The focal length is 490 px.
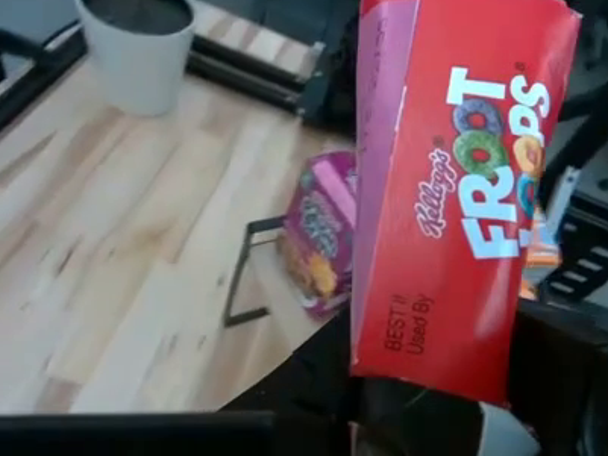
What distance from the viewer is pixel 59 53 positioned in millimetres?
744

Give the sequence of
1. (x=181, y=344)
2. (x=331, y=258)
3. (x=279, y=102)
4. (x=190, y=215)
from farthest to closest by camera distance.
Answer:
(x=279, y=102) > (x=190, y=215) > (x=181, y=344) > (x=331, y=258)

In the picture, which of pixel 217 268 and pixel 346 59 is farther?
pixel 346 59

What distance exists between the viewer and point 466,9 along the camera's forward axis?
0.085 meters

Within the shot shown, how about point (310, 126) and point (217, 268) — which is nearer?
point (217, 268)

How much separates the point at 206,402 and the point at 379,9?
49.0 centimetres

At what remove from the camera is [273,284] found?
429 mm

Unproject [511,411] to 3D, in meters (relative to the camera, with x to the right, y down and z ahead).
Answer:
(0.034, 0.030, 0.076)

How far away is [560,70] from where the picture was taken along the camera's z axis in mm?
83

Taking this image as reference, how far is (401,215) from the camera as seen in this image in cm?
8.2

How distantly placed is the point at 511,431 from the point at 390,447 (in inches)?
0.84

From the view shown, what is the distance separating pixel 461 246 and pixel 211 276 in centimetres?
54.9

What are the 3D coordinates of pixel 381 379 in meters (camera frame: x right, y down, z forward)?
(0.013, 0.026, 0.083)

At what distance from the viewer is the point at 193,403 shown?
20.11 inches

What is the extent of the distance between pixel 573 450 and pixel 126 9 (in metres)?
0.714

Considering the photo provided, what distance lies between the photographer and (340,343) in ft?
0.262

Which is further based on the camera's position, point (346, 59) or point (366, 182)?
point (346, 59)

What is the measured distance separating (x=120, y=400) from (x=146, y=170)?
1.000 ft

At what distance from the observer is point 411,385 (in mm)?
80

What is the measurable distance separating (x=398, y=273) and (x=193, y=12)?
0.657m

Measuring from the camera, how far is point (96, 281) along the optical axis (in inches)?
22.38

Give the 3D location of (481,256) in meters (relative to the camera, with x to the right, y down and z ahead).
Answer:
(0.030, 0.005, 0.080)

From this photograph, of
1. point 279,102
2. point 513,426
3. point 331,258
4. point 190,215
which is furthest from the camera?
point 279,102
